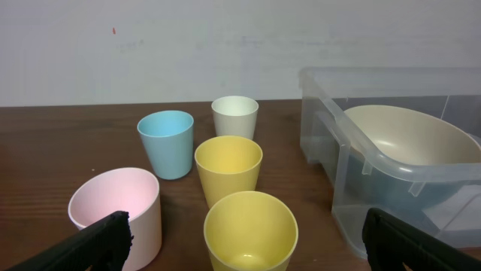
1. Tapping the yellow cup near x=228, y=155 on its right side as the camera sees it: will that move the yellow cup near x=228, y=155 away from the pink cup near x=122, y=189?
No.
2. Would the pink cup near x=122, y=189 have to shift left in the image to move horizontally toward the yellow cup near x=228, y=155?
No.
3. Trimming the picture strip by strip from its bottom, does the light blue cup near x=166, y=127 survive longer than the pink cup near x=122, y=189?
Yes.
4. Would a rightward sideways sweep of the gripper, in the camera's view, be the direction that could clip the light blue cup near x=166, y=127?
No.
